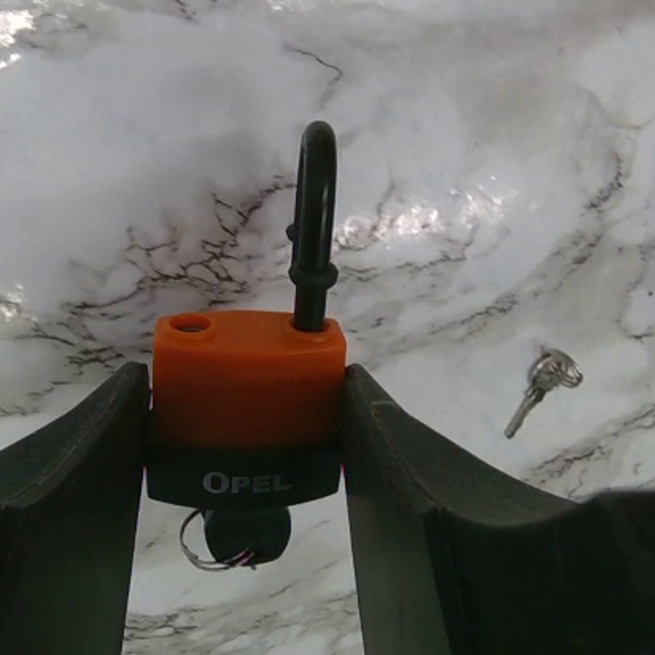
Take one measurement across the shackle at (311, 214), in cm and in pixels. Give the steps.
Physical size ≈ 4.4 cm
Edge pixels: (310, 123), (313, 331)
Size in pixels = √((313 - 310)² + (331 - 123)²) = 208 px
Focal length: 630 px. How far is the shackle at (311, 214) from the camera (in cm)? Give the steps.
Distance from the camera = focal length × physical size / size in pixels = 630 × 4.4 / 208 = 13.3 cm
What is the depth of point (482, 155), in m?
0.185
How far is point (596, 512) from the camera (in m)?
0.036
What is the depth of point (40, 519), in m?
0.074
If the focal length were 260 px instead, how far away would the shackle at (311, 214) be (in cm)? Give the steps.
Distance from the camera = focal length × physical size / size in pixels = 260 × 4.4 / 208 = 5.5 cm
